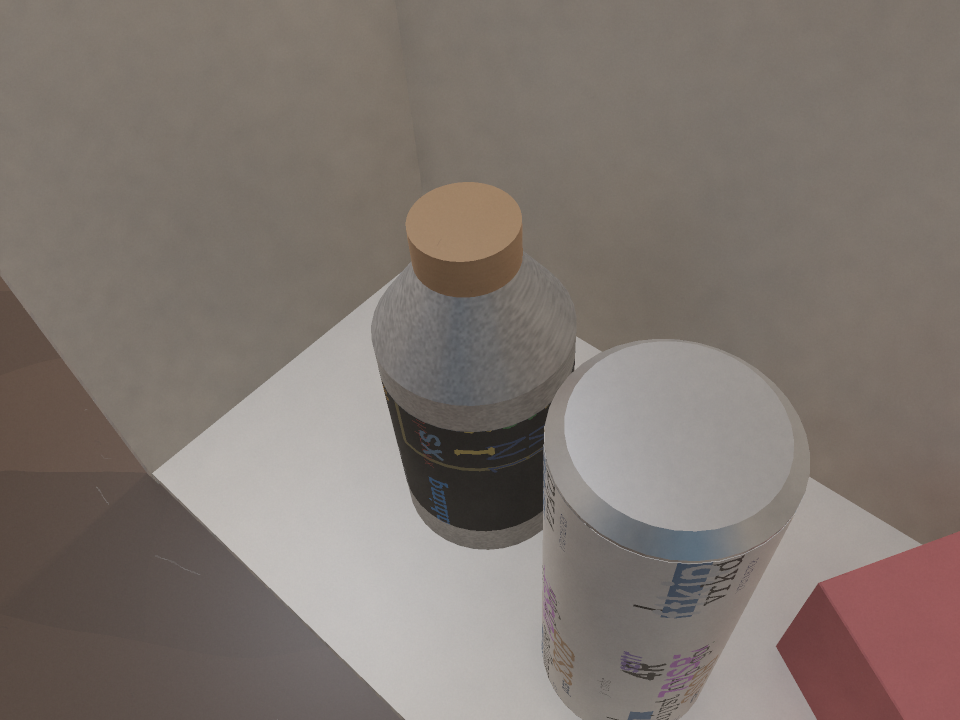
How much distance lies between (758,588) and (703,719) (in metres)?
0.049

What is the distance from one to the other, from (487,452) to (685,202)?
3.99 inches

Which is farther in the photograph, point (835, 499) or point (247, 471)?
point (247, 471)

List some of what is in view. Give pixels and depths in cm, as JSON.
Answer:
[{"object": "can", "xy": [659, 520], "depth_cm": 15.1}]

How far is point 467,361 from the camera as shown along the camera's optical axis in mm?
219

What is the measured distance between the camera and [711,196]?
9.87 inches

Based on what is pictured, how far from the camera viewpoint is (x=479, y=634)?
0.275 metres

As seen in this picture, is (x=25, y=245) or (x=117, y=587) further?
(x=117, y=587)

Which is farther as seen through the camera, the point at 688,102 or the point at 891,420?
the point at 891,420

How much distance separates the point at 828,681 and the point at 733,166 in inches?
5.99

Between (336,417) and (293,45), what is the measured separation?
142 millimetres

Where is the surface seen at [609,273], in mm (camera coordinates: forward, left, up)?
(309, -49, 33)

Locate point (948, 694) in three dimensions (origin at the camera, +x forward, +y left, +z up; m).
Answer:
(0.206, -0.118, -0.084)

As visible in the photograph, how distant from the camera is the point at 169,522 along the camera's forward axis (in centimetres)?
31.7

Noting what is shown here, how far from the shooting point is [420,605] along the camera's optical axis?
28.2cm

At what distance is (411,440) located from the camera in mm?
251

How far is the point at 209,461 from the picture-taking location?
32.4 centimetres

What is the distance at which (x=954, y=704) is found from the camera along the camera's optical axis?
205 millimetres
